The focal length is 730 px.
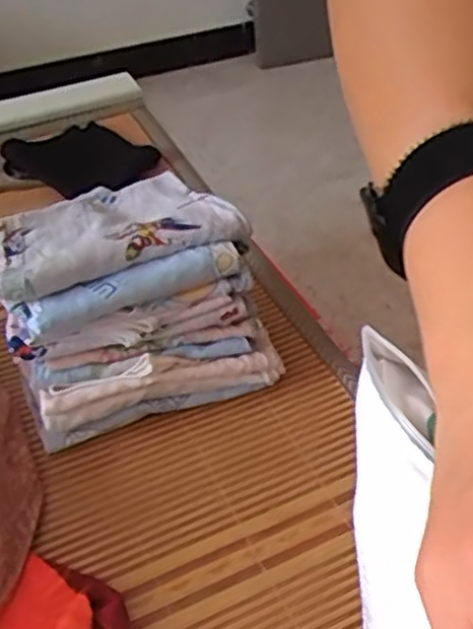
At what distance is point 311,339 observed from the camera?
0.731m

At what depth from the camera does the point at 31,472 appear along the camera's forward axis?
661 millimetres

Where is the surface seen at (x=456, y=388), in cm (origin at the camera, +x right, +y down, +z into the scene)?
(6.3, 2.1, 20.5)

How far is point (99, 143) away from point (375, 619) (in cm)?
100.0

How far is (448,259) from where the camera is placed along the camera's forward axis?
216 mm

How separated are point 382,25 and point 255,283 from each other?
440mm

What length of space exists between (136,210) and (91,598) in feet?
1.194

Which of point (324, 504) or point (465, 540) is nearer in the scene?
point (465, 540)

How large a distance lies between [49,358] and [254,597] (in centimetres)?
27.6

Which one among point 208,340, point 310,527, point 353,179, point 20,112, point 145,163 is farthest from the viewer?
point 353,179

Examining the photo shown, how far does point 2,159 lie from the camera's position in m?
1.116

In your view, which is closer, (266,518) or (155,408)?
(266,518)

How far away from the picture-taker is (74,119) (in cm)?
121.6

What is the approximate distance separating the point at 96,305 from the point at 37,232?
0.107 metres

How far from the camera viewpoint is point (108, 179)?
3.670 feet

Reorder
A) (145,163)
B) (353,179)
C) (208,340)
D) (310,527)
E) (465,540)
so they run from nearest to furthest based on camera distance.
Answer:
(465,540) < (310,527) < (208,340) < (145,163) < (353,179)

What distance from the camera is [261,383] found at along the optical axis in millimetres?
719

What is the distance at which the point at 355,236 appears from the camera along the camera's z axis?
5.517ft

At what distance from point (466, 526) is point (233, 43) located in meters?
2.557

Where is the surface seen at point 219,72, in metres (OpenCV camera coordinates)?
(-0.051, -0.806, 2.568)

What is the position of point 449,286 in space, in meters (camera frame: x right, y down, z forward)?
(0.063, -0.008, 0.215)

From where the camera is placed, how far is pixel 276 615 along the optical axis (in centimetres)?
54.1

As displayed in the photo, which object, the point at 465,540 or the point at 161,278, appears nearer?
the point at 465,540
